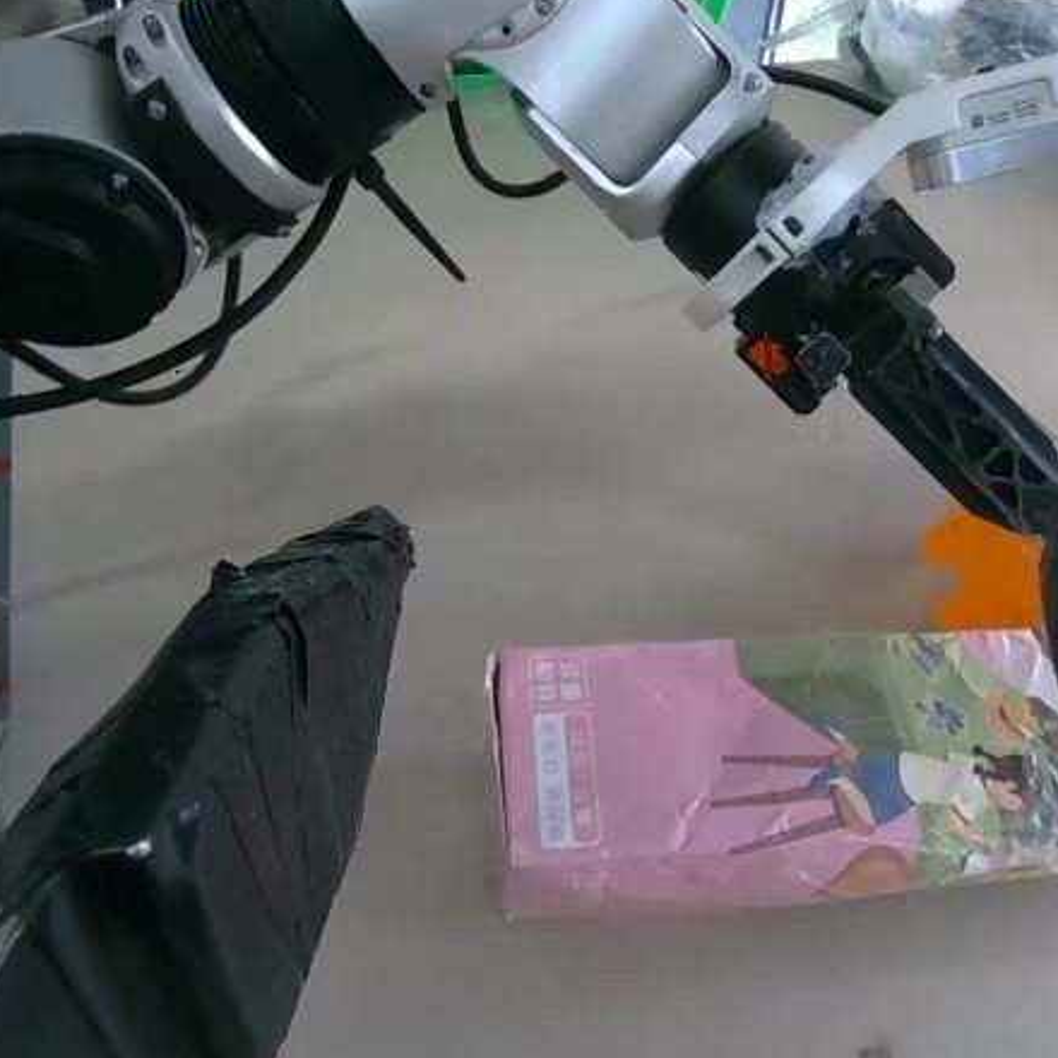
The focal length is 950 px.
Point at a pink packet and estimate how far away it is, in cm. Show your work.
Pixel: (681, 775)
Opposite edges: (796, 643), (808, 900)
Size in pixels = √((808 − 796)² + (900 − 643)²) = 257 px
Physical size ≈ 5.9 cm
Depth = focal length × physical size ÷ size in pixels = 950 × 5.9 ÷ 257 = 21.8 cm
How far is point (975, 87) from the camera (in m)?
0.24
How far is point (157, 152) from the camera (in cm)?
24.7
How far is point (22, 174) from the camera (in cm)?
22.6
